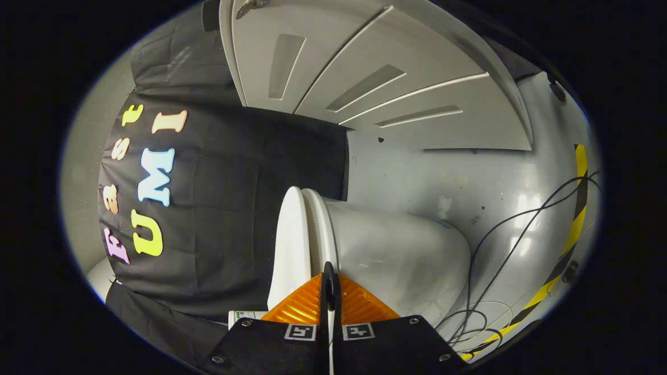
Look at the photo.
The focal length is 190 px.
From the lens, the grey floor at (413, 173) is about 0.48 m away.
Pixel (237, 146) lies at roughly 0.94 m from the camera.
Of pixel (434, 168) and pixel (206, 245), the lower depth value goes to pixel (434, 168).
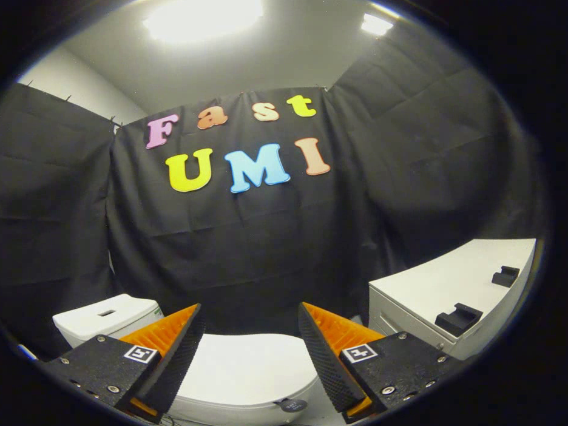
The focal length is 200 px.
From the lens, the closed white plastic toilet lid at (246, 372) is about 0.36 m away.
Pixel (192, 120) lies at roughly 1.13 m from the camera.
